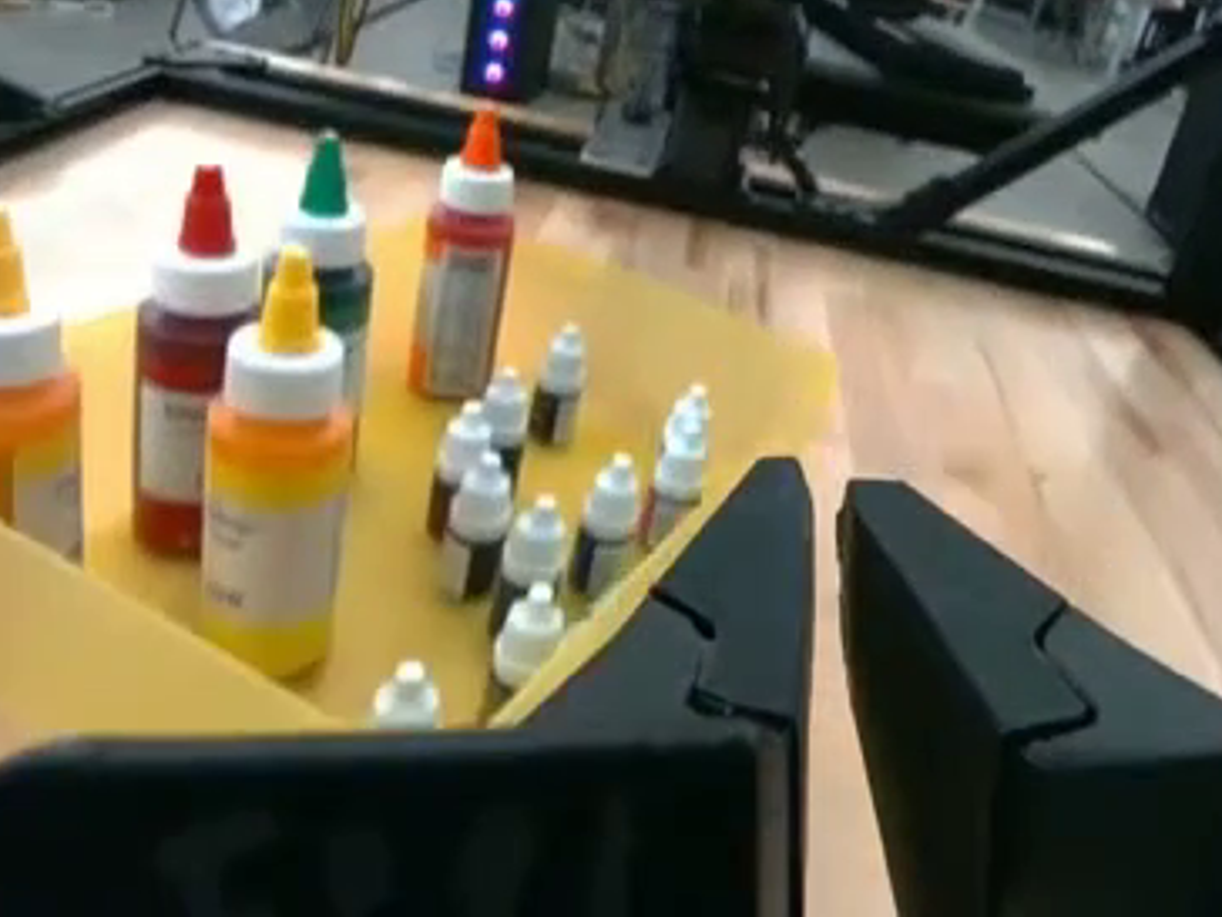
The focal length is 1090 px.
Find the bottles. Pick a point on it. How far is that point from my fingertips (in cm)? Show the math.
Where the fingertips would meet: pixel (839, 513), depth ≈ 11.0 cm
Bottles: pixel (276, 465), depth ≈ 27.5 cm
Ahead = object depth - fingertip depth = 27.5 - 11.0 = 16.5 cm
Right of the fingertips ≈ -12.7 cm
Down from the fingertips ≈ 1.7 cm
Straight-line distance = sqrt(ahead^2 + right^2 + down^2) = sqrt(16.5^2 + (-12.7)^2 + 1.7^2) = 20.9 cm
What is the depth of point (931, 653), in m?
0.07
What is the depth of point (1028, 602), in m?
0.07
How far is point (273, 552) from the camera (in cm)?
28.6
